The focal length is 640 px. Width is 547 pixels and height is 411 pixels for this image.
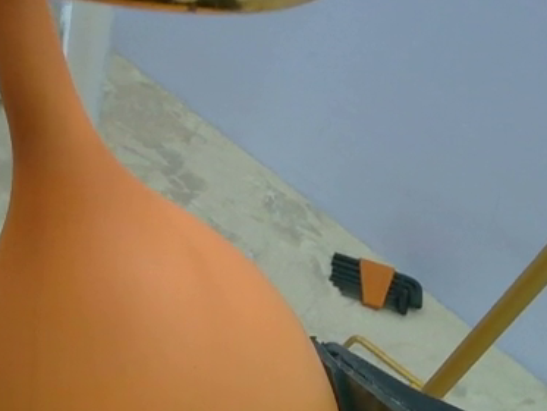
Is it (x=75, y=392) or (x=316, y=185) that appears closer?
(x=75, y=392)

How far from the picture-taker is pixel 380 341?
511 millimetres

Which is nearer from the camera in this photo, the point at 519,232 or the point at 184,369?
the point at 184,369

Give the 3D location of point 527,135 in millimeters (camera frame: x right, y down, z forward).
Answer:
(177, -49, 491)

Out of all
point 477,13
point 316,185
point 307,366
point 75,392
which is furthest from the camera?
point 316,185

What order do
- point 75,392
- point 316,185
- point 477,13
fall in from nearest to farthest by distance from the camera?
point 75,392 < point 477,13 < point 316,185

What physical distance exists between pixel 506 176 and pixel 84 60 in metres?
0.322

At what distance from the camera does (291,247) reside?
22.11 inches

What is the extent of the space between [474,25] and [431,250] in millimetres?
183

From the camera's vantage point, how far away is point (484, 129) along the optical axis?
0.508 metres

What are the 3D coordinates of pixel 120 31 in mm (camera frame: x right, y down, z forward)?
(-174, -198, 710)

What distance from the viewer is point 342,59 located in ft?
1.835

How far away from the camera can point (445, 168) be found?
0.535 m

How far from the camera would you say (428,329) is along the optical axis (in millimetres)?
539

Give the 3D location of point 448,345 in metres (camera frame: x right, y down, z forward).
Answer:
(0.135, 0.112, 0.533)

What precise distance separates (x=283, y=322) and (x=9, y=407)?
0.139 ft

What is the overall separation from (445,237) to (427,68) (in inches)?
5.41

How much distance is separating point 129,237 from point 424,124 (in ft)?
1.555

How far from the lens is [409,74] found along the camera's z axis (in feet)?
1.735

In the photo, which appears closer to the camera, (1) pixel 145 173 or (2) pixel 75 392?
(2) pixel 75 392

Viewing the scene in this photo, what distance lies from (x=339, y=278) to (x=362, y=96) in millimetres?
154

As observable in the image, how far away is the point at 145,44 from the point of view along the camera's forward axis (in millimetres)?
692

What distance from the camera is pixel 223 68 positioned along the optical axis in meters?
0.637
